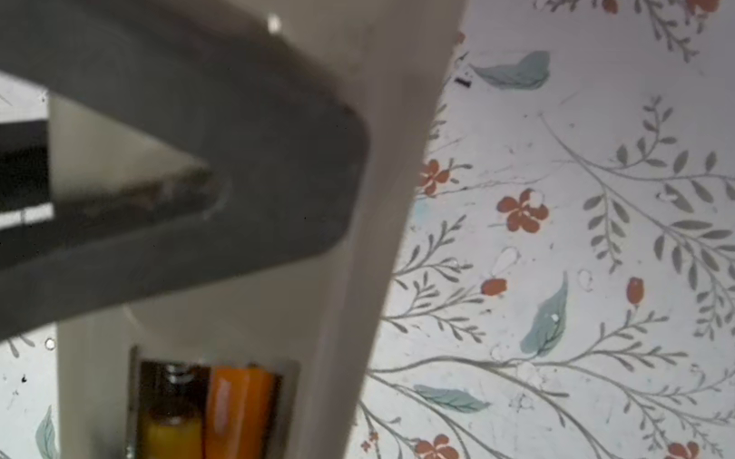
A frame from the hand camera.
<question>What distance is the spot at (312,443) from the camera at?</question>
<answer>Estimated at 9.7 cm.</answer>
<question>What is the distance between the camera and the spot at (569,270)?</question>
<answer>27.1 cm, roughly.</answer>
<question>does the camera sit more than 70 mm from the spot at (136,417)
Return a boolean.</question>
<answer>true</answer>
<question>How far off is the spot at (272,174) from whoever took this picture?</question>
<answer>Approximately 6.3 cm.</answer>
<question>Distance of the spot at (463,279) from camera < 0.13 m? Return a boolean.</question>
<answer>false</answer>
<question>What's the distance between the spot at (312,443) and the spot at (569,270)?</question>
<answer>That's roughly 19.2 cm.</answer>
